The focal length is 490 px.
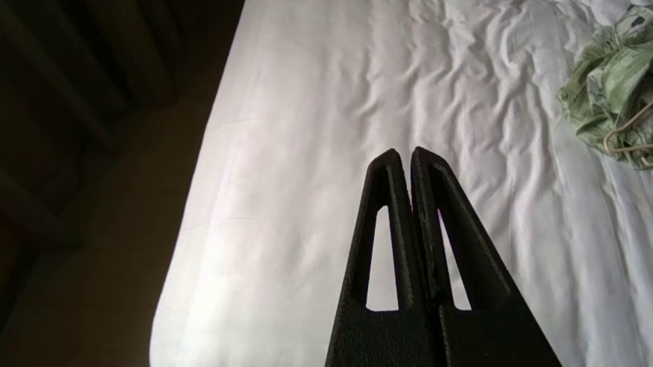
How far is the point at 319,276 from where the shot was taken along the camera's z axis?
545mm

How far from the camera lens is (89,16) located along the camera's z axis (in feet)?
3.889

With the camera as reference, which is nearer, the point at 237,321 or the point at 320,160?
the point at 237,321

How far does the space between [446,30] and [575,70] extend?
8.28 inches

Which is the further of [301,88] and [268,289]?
[301,88]

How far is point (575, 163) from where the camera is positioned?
604 millimetres

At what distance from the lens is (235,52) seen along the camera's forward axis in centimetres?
78.1

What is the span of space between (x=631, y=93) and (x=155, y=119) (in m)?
1.295

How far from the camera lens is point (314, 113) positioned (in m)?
0.686

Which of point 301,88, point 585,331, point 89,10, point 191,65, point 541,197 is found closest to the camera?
point 585,331

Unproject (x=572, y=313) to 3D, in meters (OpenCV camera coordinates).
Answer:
(0.269, 0.142, 0.500)

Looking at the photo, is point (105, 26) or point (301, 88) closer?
point (301, 88)

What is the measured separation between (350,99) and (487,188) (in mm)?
235

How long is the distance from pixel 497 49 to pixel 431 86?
13.6 cm

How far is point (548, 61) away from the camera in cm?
71.0

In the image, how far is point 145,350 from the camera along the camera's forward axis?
3.634 feet

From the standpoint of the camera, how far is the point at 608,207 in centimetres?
56.3

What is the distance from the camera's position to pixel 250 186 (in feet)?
2.040

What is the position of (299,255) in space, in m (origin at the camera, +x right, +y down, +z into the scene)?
(-0.031, 0.084, 0.560)

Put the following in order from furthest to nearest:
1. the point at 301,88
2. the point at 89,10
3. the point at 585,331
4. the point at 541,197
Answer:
the point at 89,10, the point at 301,88, the point at 541,197, the point at 585,331

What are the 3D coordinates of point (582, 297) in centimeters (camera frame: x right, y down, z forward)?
(28.5, 12.7, 50.7)

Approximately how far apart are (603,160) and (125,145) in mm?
1285

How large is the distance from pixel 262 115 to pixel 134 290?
2.371ft
